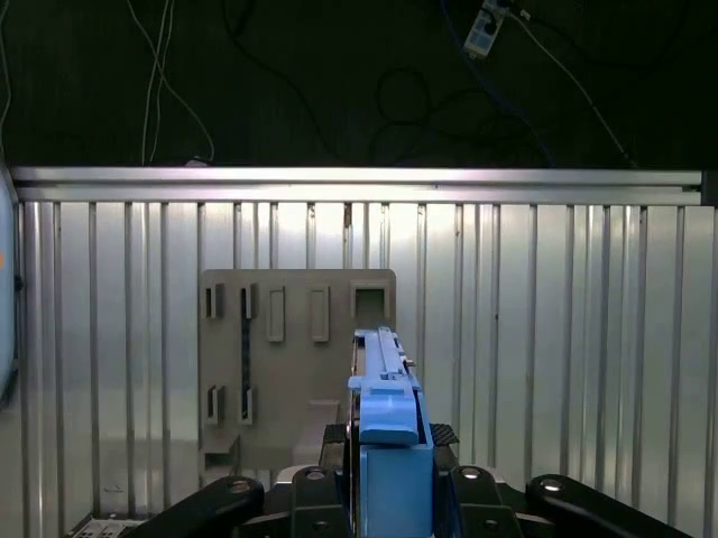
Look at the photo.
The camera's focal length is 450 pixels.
Let me know the depth of point (457, 128).
Somewhere near 126.9 centimeters.
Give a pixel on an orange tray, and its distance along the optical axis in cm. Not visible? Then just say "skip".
skip
Estimate the camera's range to point (112, 410).
About 49.0 centimeters from the camera.
